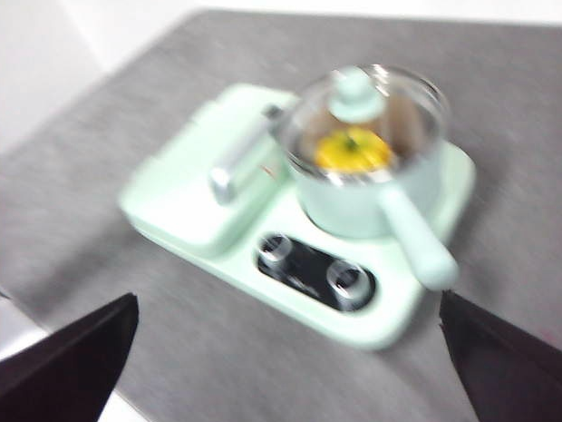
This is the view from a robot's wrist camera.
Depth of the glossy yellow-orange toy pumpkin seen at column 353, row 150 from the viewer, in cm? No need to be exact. Roughly 42 centimetres.
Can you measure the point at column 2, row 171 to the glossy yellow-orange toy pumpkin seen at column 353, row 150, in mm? It's about 703 millimetres.
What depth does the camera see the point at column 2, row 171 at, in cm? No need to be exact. Maybe 78 centimetres.
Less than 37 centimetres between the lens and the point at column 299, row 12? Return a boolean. False
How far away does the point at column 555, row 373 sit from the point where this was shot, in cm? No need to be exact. I'd estimate 8 centimetres.
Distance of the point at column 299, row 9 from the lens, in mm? It's 909 millimetres away.
